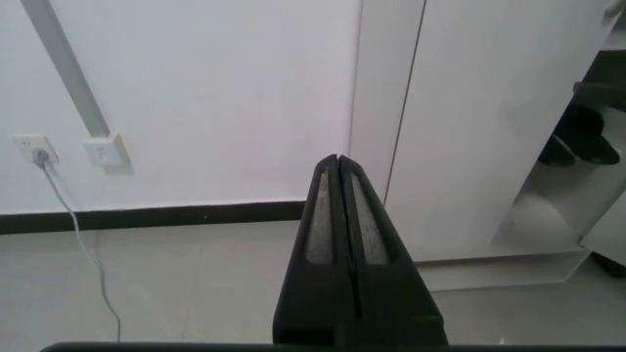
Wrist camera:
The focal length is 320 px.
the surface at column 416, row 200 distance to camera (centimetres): 61.1
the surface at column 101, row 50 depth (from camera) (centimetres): 65.5
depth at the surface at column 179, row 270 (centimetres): 85.5
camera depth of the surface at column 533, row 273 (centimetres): 89.8
